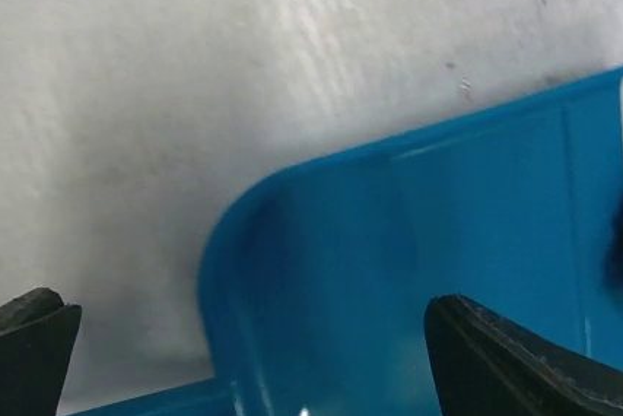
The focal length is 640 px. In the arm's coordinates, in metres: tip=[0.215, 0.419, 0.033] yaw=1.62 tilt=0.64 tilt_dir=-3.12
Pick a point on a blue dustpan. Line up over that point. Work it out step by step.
Blue dustpan: at (463, 208)
Where the gripper would land: (246, 279)
Offset right in the image ~ 0.056 m
Offset up in the image ~ 0.018 m
Image right, in the arm's axes = (cos(yaw), sin(yaw)) = (cos(1.62), sin(1.62)) = (-0.049, 0.999)
Image up, in the arm's axes = (-sin(yaw), cos(yaw)) = (-0.999, -0.049)
Move = offset right * image right + offset up * image up = 0.056 * (-0.049, 0.999) + 0.018 * (-0.999, -0.049) = (-0.021, 0.055) m
New position = tip + move = (0.215, 0.419) + (-0.021, 0.055) = (0.194, 0.474) m
Length of the move = sqrt((-0.021)**2 + 0.055**2) = 0.059 m
Lined up before the move (within 0.02 m)? 0.059 >= 0.02, so no
